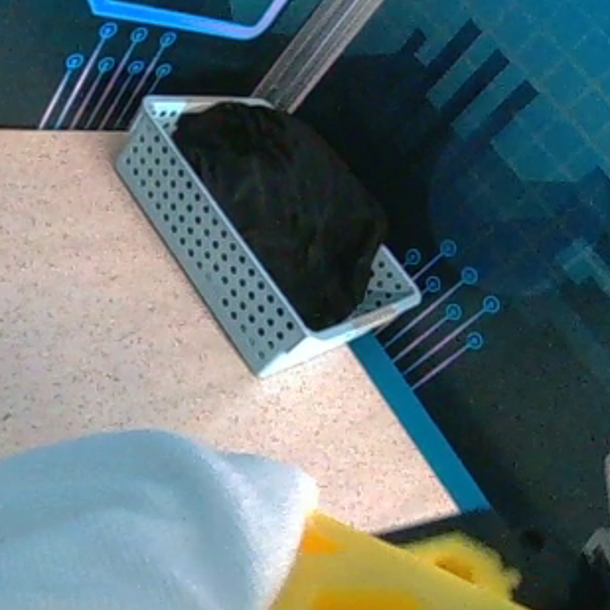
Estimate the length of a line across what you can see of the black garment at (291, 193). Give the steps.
True span ~ 24.7 cm
Edges: (225, 103), (364, 294)
Span in pixels = sqrt((364 - 225)**2 + (294 - 103)**2) = 236 px
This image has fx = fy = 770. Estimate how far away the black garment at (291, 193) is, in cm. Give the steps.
Depth = focal length * true span / span in pixels = 770 * 24.7 / 236 = 80.6 cm
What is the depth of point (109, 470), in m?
0.082
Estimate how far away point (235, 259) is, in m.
0.690
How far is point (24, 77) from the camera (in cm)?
69.5
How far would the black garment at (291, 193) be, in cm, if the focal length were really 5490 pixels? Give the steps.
Depth = focal length * true span / span in pixels = 5490 * 24.7 / 236 = 574.6 cm
